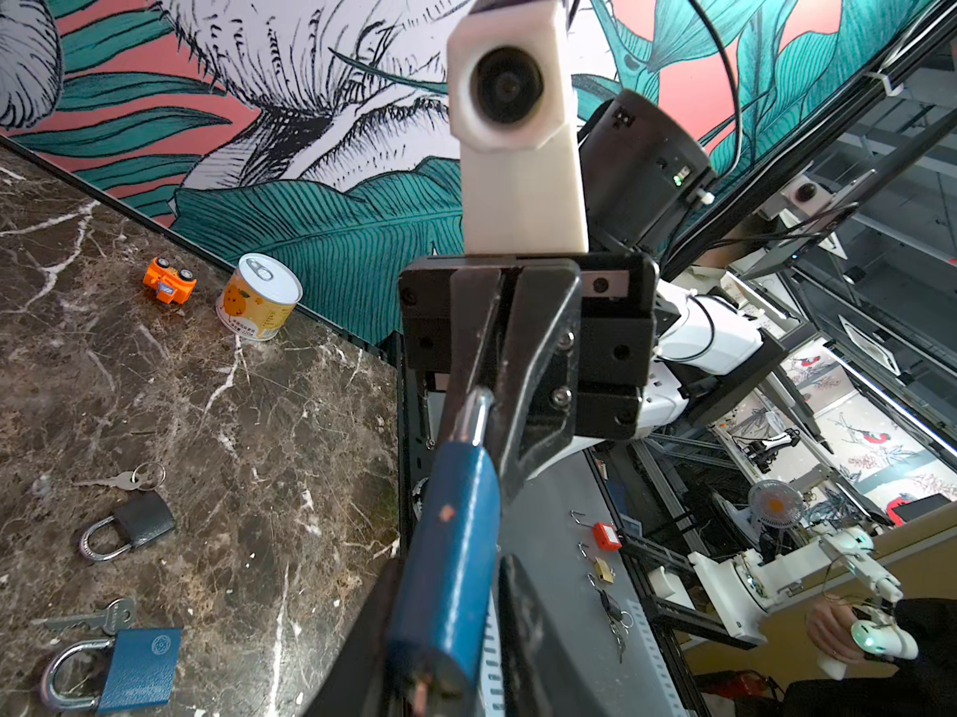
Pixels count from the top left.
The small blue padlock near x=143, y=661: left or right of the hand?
Left

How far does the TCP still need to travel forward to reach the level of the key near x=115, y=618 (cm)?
9.5 centimetres

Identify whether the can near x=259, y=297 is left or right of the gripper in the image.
Left

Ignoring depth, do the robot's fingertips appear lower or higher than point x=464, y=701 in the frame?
Higher

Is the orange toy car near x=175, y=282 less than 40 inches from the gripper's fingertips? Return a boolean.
True

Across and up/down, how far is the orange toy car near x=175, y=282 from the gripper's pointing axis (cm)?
Left by 27.8 centimetres, down by 4.5 centimetres

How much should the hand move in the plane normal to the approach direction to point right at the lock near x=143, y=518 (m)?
Left by 0.212 metres, down by 0.142 metres

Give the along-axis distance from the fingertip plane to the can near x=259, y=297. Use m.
0.358 metres

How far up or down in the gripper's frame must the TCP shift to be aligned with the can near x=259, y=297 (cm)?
Down by 6.5 centimetres

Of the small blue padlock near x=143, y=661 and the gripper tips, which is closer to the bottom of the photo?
The small blue padlock near x=143, y=661

